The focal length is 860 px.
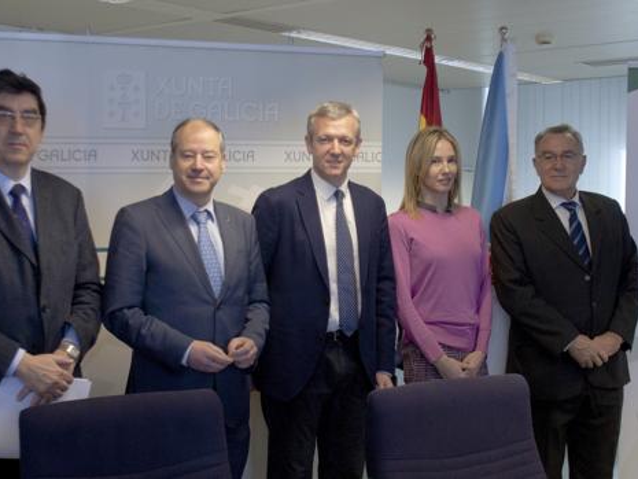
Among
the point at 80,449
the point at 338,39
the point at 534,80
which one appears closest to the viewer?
the point at 80,449

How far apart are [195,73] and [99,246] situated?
771mm

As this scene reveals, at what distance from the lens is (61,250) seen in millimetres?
2403

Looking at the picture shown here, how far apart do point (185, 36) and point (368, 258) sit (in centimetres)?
294

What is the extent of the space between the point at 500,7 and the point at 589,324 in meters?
2.16

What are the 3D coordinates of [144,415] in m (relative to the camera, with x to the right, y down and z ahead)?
(-0.36, 0.37, 1.78)

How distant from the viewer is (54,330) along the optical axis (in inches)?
93.3

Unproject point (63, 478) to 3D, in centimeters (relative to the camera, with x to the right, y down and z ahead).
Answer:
(-50, 47, 168)

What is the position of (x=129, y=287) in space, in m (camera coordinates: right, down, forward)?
(-0.57, 0.14, 2.55)

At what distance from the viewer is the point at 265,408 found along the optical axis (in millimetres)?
2952

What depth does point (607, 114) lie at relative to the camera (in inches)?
319

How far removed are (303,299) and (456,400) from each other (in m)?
0.99

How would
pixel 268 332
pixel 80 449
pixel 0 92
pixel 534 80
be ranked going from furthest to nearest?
1. pixel 534 80
2. pixel 268 332
3. pixel 0 92
4. pixel 80 449

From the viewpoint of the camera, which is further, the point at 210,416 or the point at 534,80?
the point at 534,80

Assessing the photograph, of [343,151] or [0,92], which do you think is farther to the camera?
[343,151]

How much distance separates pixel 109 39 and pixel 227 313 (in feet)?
4.07

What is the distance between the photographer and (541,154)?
3.37m

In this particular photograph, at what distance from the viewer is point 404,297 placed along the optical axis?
3079mm

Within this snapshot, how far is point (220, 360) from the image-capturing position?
8.33 ft

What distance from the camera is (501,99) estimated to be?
3.93 meters

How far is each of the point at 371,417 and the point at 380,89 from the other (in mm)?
2007

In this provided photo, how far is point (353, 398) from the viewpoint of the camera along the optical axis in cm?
293

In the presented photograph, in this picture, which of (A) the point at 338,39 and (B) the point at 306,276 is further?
(A) the point at 338,39
